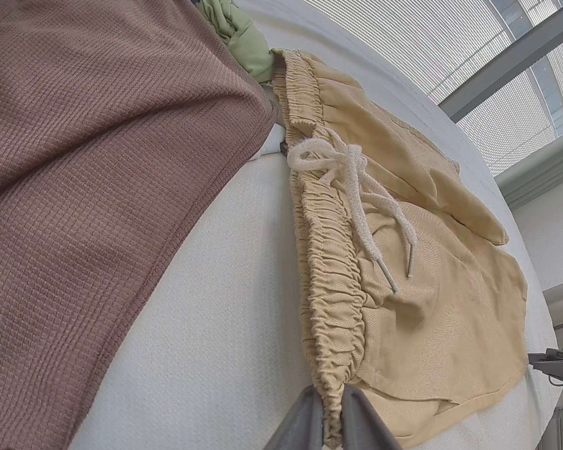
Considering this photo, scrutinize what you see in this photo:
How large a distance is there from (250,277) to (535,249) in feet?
7.334

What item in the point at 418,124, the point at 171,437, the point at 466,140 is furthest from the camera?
the point at 466,140

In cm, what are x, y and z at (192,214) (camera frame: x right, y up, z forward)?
(-4.5, 0.6, 11.8)

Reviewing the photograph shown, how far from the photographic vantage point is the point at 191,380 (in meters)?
0.084

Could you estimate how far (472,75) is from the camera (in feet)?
3.266

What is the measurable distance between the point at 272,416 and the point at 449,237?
0.773 ft

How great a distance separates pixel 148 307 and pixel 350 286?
9.1 centimetres

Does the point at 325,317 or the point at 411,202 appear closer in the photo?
the point at 325,317

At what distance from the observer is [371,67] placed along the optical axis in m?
0.530

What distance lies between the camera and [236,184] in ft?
0.498

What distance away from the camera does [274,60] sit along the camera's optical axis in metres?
0.222

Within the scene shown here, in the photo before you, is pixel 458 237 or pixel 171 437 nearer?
pixel 171 437

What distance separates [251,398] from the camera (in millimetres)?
88

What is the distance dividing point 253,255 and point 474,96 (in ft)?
5.230

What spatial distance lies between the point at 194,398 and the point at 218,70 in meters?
0.182

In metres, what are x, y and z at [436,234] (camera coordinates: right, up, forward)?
(0.151, -0.005, 0.200)

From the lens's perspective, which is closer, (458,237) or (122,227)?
(122,227)

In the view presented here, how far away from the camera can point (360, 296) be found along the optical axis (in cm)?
10.0

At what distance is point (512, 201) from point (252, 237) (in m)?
2.219

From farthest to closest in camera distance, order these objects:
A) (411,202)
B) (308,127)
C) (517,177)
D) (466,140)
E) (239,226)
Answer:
(517,177) → (466,140) → (411,202) → (308,127) → (239,226)

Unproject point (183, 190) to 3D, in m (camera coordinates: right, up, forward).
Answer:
(-0.048, 0.017, 0.115)

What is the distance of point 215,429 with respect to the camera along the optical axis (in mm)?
75

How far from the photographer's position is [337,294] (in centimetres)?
9.5
